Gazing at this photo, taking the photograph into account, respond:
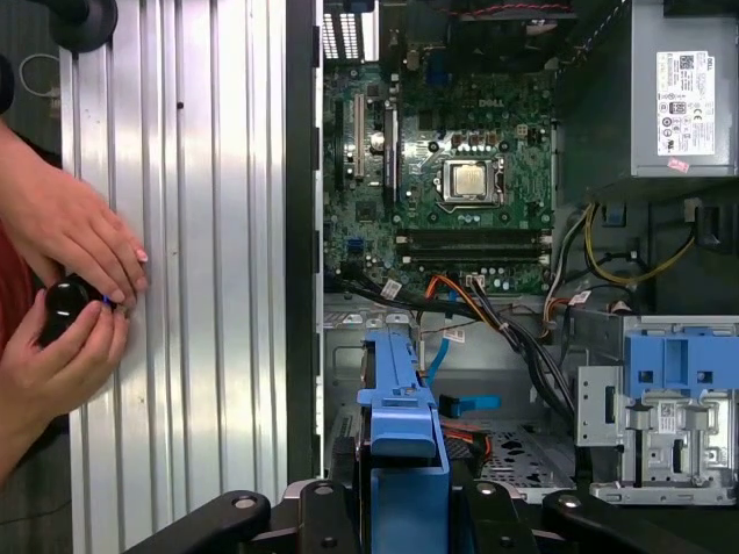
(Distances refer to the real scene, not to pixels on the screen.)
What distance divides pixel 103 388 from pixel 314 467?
1.052ft

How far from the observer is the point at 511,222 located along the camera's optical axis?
0.492 m

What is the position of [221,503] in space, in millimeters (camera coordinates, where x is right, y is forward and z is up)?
(-35, 106, -53)

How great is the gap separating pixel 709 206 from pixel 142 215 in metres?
0.558

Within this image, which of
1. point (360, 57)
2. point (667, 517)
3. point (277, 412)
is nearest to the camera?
point (667, 517)

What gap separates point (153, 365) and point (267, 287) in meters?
0.162

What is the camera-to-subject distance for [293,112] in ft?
1.105

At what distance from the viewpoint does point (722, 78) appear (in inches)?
13.57

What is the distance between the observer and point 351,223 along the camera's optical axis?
1.623ft

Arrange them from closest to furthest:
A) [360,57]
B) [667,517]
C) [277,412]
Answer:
1. [667,517]
2. [360,57]
3. [277,412]

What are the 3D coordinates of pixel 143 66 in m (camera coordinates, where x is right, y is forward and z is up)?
(-0.257, 0.521, 0.239)

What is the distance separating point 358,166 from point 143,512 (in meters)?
0.462

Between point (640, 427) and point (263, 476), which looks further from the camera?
point (263, 476)

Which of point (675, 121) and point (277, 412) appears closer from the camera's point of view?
point (675, 121)

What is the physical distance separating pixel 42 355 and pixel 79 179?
20.8 cm

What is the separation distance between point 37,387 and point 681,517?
22.46 inches

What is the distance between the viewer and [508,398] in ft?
1.671

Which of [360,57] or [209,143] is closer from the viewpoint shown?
[360,57]

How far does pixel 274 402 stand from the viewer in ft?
1.695

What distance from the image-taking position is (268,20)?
51.5 centimetres

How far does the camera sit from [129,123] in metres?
0.520

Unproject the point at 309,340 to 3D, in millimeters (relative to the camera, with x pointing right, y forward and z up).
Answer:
(-44, 339, -47)

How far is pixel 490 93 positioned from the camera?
490 mm
